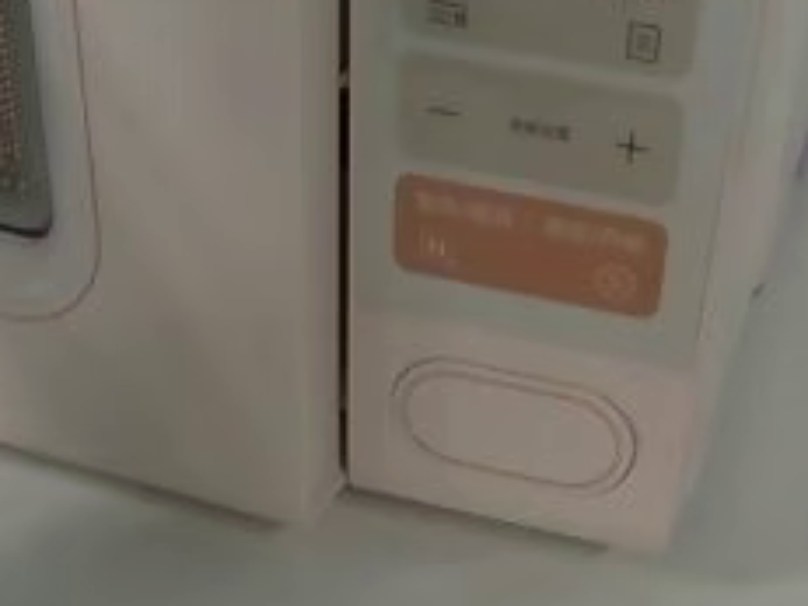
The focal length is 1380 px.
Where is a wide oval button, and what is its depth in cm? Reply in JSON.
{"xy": [515, 425], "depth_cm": 32.0}
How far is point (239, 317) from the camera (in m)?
0.32
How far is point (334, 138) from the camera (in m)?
0.30
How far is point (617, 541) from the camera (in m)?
0.33
